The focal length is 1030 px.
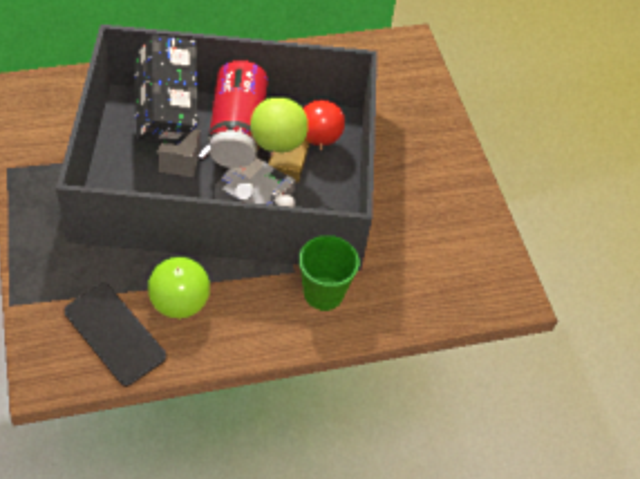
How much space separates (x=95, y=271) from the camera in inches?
53.53

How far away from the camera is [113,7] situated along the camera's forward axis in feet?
5.631

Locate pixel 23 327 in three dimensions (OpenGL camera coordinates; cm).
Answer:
(-37.7, -11.2, -130.4)

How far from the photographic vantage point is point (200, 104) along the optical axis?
1.540 meters

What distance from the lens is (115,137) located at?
1.489 m

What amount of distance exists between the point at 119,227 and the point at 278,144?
0.774ft

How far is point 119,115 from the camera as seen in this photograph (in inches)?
59.62

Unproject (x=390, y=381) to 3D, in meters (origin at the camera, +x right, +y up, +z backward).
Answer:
(0.156, -0.315, -2.317)

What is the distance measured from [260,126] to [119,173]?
0.771 ft

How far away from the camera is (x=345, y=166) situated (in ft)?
4.902

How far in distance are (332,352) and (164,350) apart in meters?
0.213

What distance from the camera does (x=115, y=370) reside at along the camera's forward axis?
1.272 meters

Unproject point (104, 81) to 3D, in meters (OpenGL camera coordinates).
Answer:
(-0.317, 0.232, -1.493)

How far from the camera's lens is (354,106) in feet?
5.117

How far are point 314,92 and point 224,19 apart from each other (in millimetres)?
349

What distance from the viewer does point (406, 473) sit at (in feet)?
7.212
